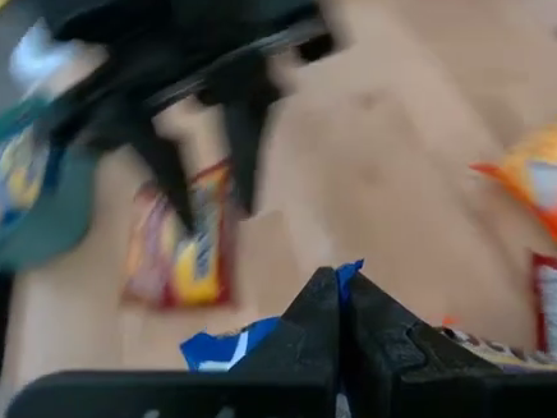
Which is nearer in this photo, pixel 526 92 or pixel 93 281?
pixel 526 92

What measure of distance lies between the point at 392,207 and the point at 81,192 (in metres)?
0.35

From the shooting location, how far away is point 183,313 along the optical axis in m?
0.38

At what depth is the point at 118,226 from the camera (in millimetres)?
471

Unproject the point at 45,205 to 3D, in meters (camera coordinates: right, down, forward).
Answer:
(-0.240, -0.004, 0.440)

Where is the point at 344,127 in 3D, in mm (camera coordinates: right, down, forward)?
(63, -78, 396)

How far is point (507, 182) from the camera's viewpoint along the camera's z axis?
28.1 cm

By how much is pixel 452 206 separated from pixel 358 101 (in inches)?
5.80

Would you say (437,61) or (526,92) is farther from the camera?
(437,61)

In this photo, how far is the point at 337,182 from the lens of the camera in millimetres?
370

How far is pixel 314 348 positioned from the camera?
0.209 feet

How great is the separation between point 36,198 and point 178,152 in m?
0.27

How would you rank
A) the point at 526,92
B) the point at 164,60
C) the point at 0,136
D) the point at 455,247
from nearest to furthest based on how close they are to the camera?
the point at 164,60, the point at 455,247, the point at 526,92, the point at 0,136

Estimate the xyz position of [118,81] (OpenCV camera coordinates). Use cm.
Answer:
(-8.3, -6.6, 22.0)

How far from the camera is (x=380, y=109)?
38.7cm

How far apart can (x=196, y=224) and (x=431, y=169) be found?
20.6cm

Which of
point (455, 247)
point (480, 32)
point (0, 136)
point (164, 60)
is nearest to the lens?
point (164, 60)

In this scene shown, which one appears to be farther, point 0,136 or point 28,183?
point 0,136

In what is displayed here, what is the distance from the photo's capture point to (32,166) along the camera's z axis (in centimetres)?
46.7

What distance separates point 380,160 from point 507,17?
0.18 metres

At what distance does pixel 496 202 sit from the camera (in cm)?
30.0

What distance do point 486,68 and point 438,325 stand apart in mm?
231

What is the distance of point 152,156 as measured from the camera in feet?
0.74
